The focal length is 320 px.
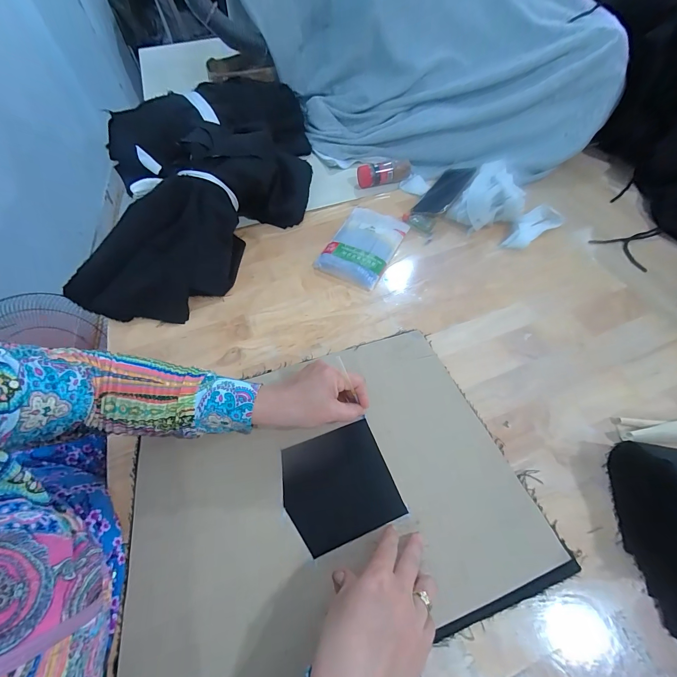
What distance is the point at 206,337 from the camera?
48.6 centimetres

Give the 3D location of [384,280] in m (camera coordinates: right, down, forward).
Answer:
(0.076, -0.096, 0.534)

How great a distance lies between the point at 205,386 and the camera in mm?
339

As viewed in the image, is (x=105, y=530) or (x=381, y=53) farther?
(x=381, y=53)

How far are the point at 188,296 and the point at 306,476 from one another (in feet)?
1.122

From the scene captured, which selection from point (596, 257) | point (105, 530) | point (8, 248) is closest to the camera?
point (105, 530)

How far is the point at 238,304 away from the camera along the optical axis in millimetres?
519

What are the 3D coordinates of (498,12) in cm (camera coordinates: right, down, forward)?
(30.8, -62.8, 61.5)

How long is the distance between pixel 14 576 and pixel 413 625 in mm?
275

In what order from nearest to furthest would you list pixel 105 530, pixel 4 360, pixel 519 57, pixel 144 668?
1. pixel 4 360
2. pixel 144 668
3. pixel 105 530
4. pixel 519 57

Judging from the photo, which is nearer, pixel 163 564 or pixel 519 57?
pixel 163 564

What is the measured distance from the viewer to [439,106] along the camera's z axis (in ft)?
2.192

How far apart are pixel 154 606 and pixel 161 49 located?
5.202ft

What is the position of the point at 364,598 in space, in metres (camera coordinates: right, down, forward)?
(0.020, 0.203, 0.250)

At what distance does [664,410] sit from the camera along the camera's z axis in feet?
1.345

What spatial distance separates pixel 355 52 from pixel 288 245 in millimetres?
472

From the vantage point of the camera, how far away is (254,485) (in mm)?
368

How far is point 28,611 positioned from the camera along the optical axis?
0.194m

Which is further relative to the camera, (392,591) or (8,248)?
(8,248)

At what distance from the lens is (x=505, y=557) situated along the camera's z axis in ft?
1.067

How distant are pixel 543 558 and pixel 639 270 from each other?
514 millimetres

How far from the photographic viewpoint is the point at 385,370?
442 millimetres

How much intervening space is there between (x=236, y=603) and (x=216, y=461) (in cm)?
13.8
